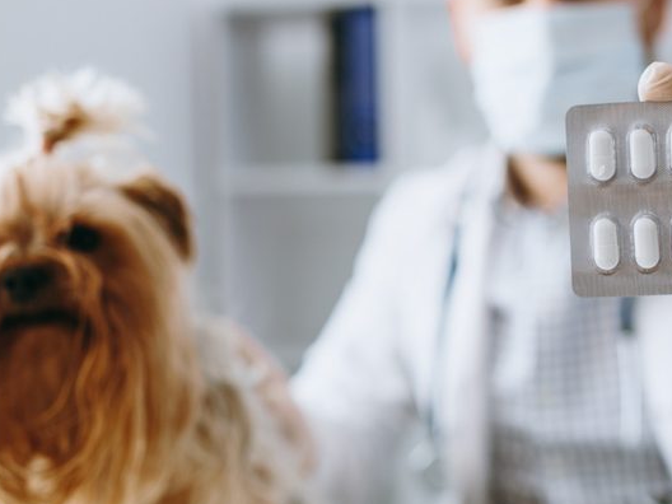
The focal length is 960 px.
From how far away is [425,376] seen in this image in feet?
4.92

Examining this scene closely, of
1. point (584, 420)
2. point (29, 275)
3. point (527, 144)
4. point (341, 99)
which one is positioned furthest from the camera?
point (341, 99)

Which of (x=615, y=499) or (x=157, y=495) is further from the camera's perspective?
(x=615, y=499)

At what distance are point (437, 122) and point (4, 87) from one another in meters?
1.09

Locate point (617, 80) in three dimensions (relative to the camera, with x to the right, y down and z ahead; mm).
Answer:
(314, -191, 1058)

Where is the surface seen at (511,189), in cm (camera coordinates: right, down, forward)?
(28, -10, 155)

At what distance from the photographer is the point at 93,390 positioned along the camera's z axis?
711 millimetres

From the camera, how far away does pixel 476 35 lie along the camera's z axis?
1.25 metres

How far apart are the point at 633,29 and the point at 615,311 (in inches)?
18.1

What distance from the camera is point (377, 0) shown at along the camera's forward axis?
2.25m

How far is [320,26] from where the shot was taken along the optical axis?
2322 mm

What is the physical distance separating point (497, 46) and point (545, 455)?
0.61 metres

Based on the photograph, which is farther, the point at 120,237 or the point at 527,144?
the point at 527,144

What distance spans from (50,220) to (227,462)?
24 centimetres

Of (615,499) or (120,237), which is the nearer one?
(120,237)

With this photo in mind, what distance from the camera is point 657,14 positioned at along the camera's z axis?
1.48 m

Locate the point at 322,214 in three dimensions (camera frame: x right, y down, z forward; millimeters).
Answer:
(-34, -98, 2519)

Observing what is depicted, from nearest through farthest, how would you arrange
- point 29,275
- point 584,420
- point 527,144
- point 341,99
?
point 29,275
point 527,144
point 584,420
point 341,99

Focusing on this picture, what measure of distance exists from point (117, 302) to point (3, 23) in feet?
3.44

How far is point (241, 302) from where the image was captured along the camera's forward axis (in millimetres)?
2449

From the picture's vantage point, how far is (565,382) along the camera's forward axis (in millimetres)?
1398

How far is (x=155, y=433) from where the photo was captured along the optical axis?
0.74m

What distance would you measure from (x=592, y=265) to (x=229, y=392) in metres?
0.44
